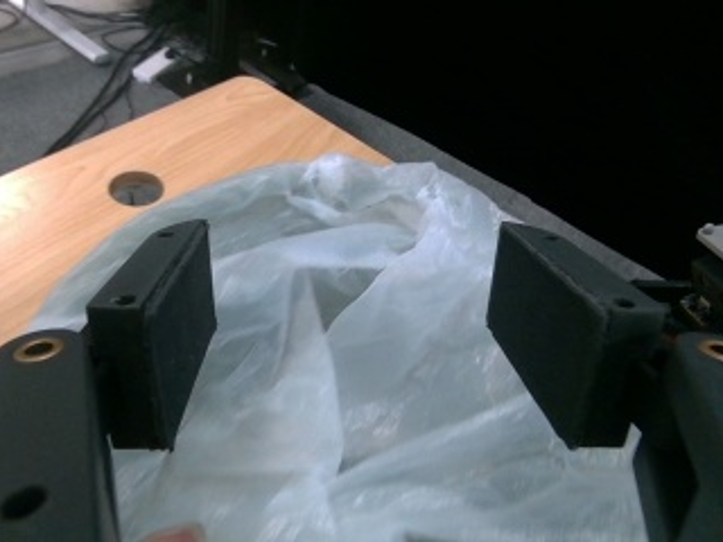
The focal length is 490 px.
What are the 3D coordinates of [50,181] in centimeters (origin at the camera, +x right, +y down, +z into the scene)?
(-28.0, -8.0, 42.0)

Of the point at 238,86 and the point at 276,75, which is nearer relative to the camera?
the point at 238,86

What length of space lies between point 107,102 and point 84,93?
82 mm

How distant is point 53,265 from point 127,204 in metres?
0.089

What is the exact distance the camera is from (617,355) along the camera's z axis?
0.262ft

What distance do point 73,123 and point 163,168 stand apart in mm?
1160

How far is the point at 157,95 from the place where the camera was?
5.103 feet

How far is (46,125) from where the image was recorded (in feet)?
4.392

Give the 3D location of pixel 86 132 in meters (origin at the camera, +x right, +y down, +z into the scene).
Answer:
(-0.796, -0.403, 1.360)

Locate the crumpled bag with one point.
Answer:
[378, 373]

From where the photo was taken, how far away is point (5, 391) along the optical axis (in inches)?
2.41

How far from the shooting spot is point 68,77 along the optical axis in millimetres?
1495

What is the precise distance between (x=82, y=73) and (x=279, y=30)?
25.95 inches

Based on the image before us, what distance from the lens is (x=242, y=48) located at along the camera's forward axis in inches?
61.84

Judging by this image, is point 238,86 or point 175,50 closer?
point 238,86

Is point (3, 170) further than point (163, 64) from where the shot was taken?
No

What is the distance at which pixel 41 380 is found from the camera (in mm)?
63

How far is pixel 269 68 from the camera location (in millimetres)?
1662
